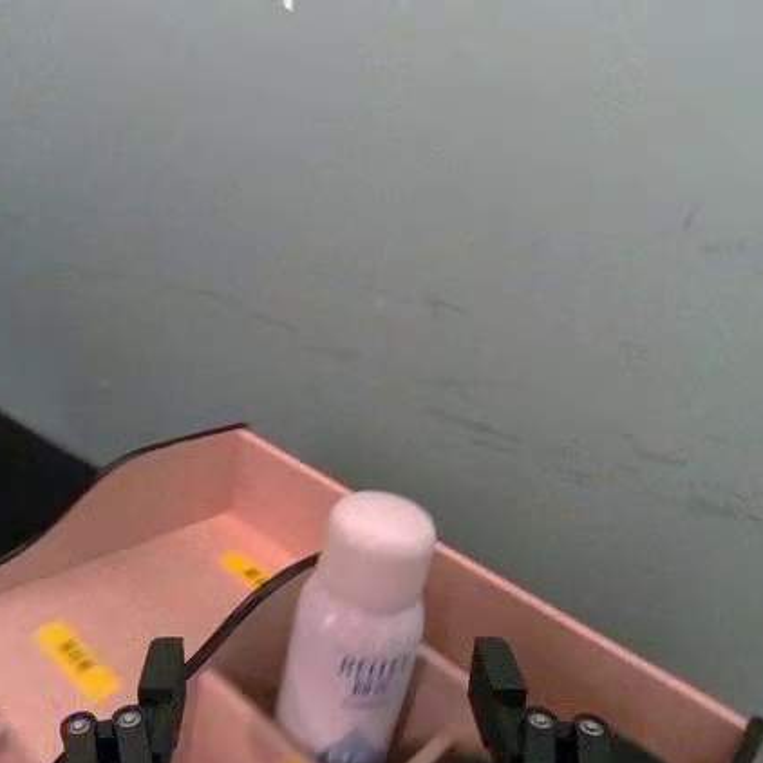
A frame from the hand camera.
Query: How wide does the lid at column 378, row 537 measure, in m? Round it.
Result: roughly 0.03 m
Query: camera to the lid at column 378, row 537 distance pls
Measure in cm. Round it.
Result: roughly 22 cm
